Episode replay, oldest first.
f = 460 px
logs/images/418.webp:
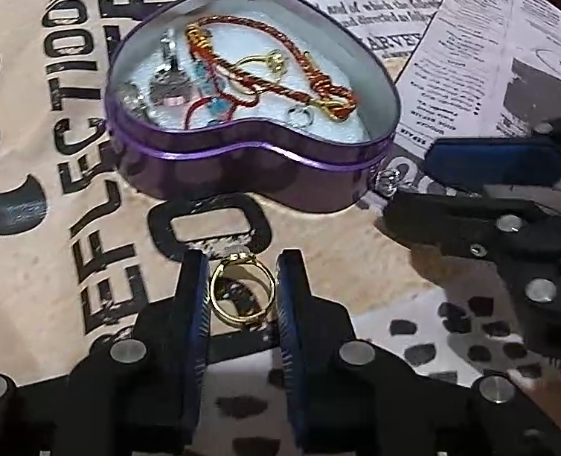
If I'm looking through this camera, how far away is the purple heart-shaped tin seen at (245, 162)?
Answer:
14.4 cm or so.
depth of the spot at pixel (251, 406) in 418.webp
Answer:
Roughly 11.7 cm from the viewpoint.
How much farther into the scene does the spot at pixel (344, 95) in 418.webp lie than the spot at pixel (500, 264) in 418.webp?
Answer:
Just about 4.7 cm.
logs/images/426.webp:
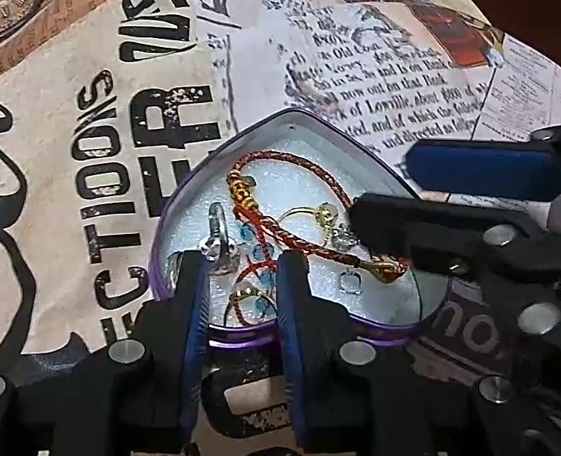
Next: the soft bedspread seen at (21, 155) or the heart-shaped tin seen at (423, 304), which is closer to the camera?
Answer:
The heart-shaped tin, I think.
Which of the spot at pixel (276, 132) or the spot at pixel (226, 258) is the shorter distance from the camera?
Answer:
The spot at pixel (226, 258) is nearer.
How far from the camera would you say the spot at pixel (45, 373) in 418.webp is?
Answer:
Maybe 11.9 cm.
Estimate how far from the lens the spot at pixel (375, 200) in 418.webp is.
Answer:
The camera is 16.9 cm from the spot at pixel (375, 200) in 418.webp.
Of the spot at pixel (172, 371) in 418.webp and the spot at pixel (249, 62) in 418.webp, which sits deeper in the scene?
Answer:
The spot at pixel (249, 62) in 418.webp, it's more distant.
